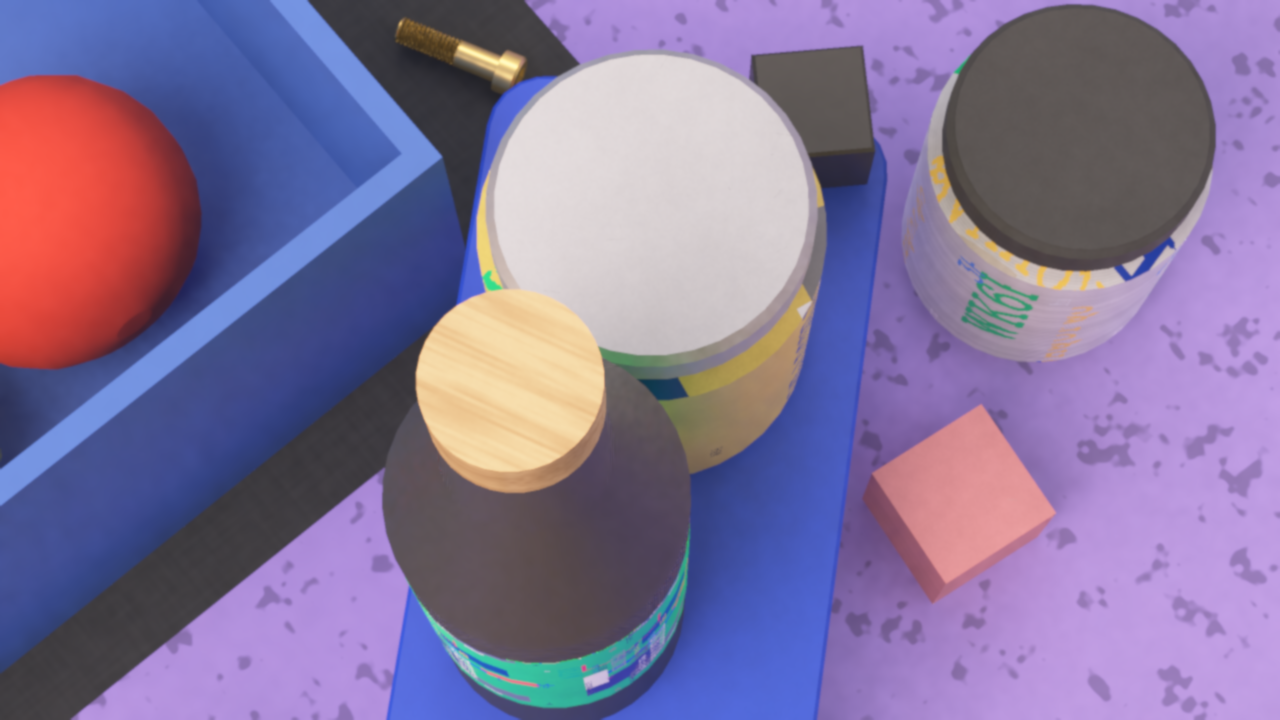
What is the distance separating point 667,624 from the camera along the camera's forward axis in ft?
1.87

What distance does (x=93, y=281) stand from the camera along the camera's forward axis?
2.212ft

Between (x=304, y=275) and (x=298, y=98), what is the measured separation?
0.354ft

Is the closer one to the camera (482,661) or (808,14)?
(482,661)

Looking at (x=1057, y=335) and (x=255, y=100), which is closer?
(x=1057, y=335)

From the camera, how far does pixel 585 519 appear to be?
469 mm

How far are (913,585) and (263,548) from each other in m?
0.18

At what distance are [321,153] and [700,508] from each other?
17.6cm

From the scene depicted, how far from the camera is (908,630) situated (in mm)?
720

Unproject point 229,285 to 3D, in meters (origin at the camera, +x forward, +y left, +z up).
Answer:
(0.742, 0.116, 0.021)

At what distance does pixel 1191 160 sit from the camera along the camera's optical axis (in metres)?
0.65

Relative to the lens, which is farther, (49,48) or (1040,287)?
(49,48)

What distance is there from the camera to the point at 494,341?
0.42 meters

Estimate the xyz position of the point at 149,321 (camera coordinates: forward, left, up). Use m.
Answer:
(0.706, 0.132, 0.010)

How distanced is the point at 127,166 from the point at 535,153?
163mm

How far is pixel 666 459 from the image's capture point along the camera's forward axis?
0.50 meters

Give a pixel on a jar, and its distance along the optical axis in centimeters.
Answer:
(666, 233), 55.3 centimeters

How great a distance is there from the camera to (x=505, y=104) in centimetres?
67.5
